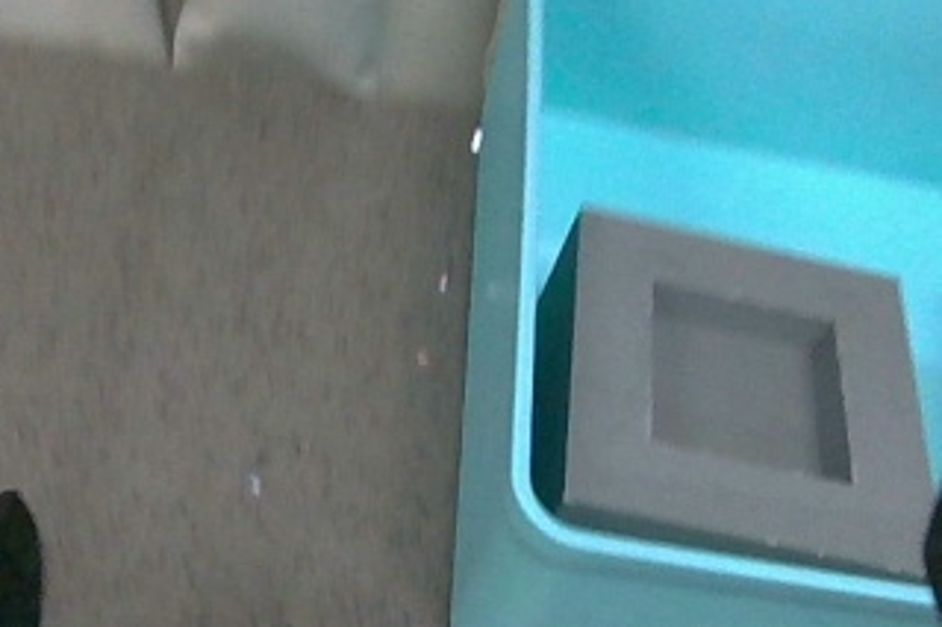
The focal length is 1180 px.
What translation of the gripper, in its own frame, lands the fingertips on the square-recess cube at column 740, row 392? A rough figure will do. Go 0.09 m to the right, 0.10 m down and 0.17 m forward.
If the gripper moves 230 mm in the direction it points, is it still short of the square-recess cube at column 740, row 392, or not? No.
